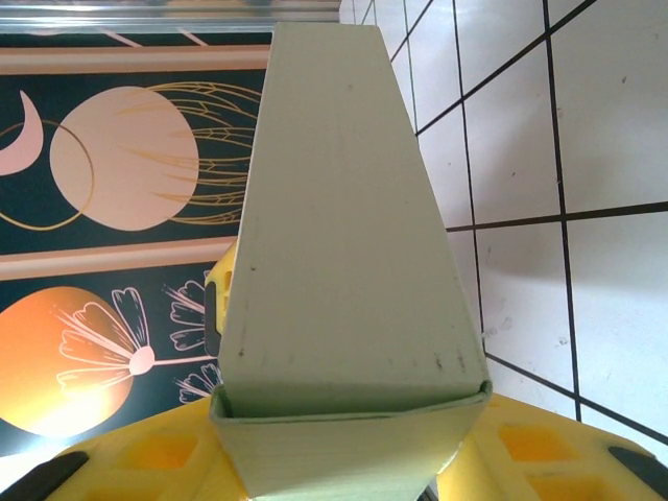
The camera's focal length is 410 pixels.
[INFO] viewer distance to the wall at <104, 158> (inches): 28.6
[INFO] camera depth of point <223, 422> (inches): 2.3
[INFO] point <46, 89> z distance from camera (inches): 27.8
[INFO] point <351, 277> or point <664, 260> farther away: point <664, 260>
[INFO] camera-nearest of point <126, 100> and the box at <349, 241>: box at <349, 241>
